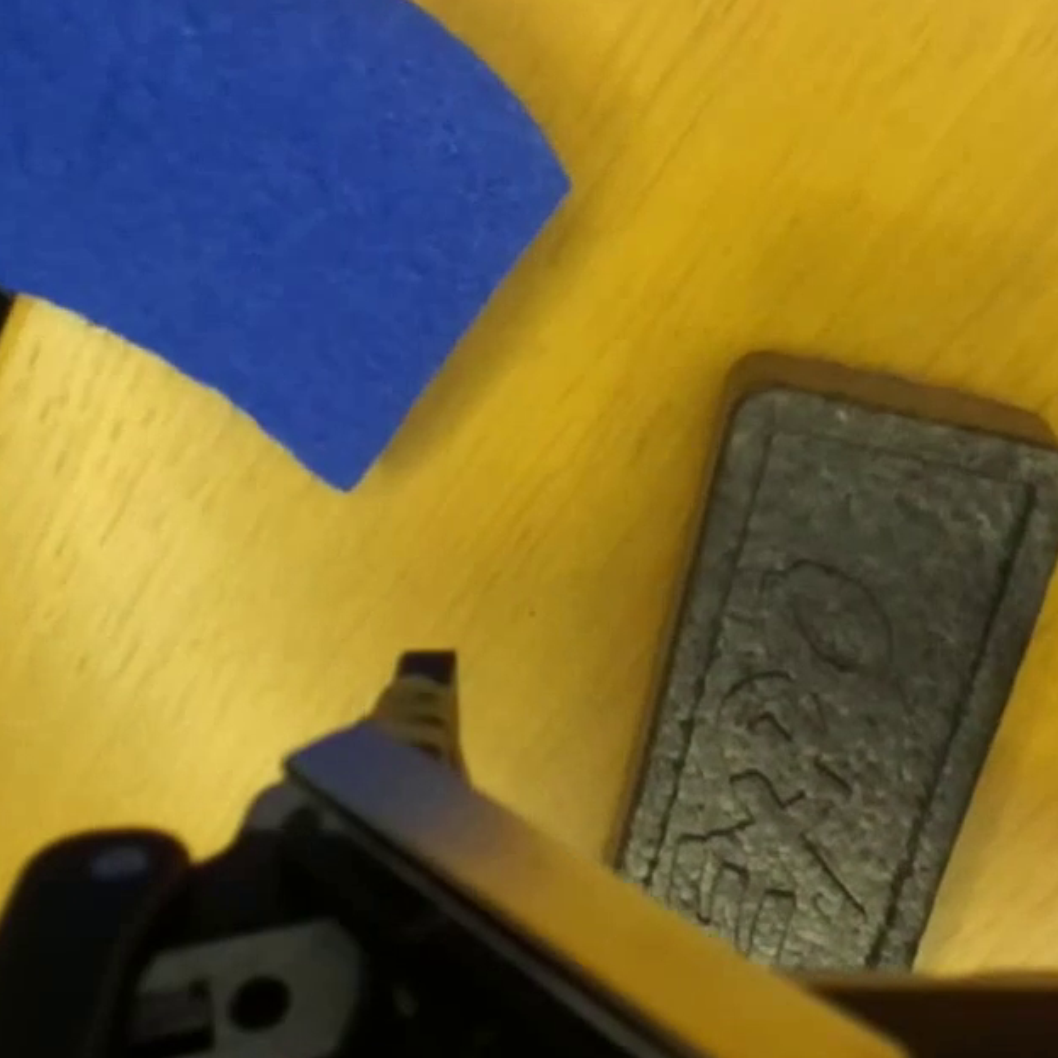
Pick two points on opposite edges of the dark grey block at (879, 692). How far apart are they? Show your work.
True span: about 5.0 cm
Edge pixels: (674, 620), (993, 732)
Span in the image = sqrt((993 - 674)^2 + (732 - 620)^2) = 338 px
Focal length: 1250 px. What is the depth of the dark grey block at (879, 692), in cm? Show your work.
Distance from the camera = focal length * true span / span in the image = 1250 * 5.0 / 338 = 18.5 cm
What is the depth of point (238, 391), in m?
0.195
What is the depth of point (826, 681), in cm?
18.7
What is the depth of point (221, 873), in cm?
11.3
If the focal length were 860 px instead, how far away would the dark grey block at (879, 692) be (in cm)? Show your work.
Distance from the camera = focal length * true span / span in the image = 860 * 5.0 / 338 = 12.7 cm
